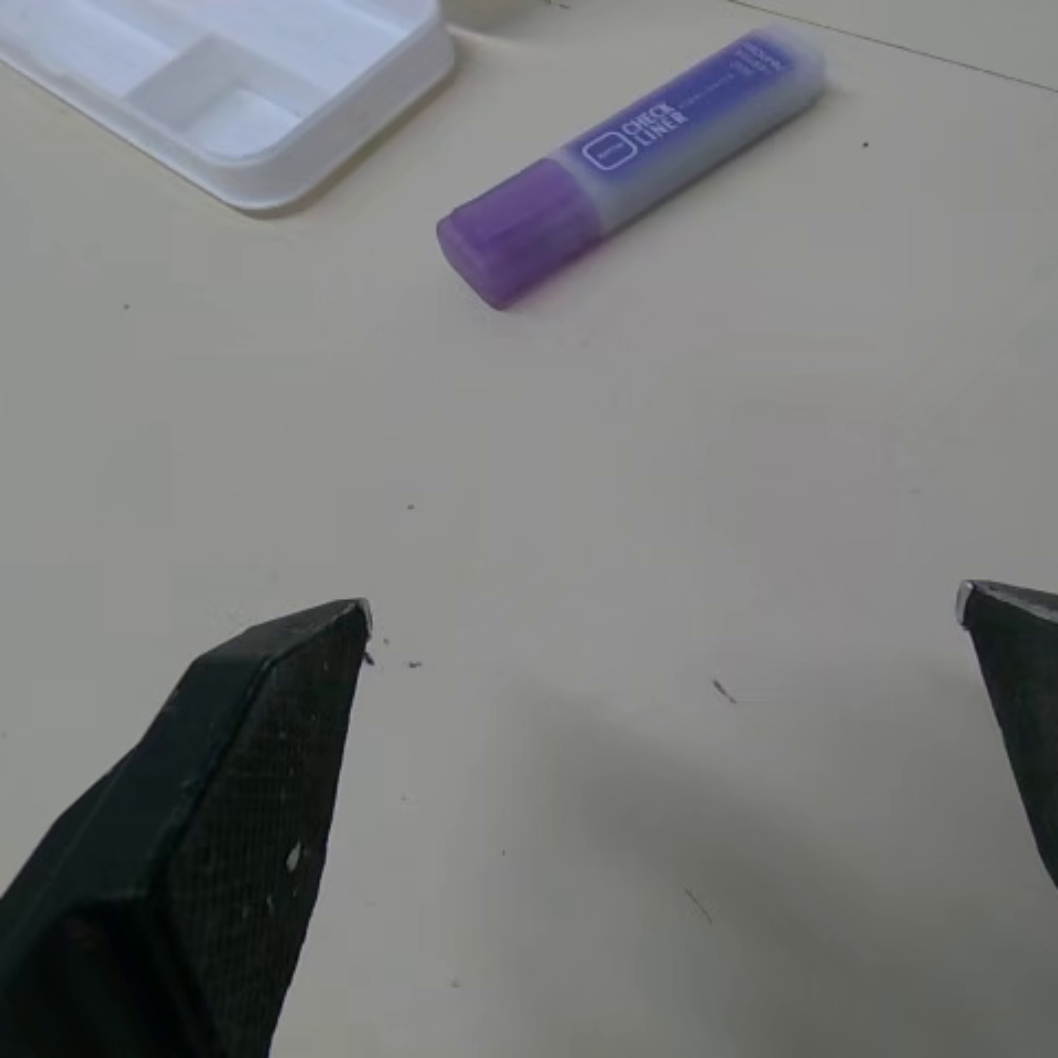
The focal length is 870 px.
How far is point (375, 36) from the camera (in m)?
0.263
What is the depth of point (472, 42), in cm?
26.4
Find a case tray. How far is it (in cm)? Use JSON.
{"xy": [221, 87], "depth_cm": 26.6}
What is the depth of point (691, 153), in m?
0.218
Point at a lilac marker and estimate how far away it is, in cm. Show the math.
Position in the image: (627, 168)
Edge pixels: (609, 120), (661, 201)
Apparent size = sqrt((661 - 609)^2 + (201 - 120)^2) = 96 px
Actual size ≈ 2.4 cm
Depth = focal length * actual size / apparent size = 870 * 2.4 / 96 = 21.8 cm
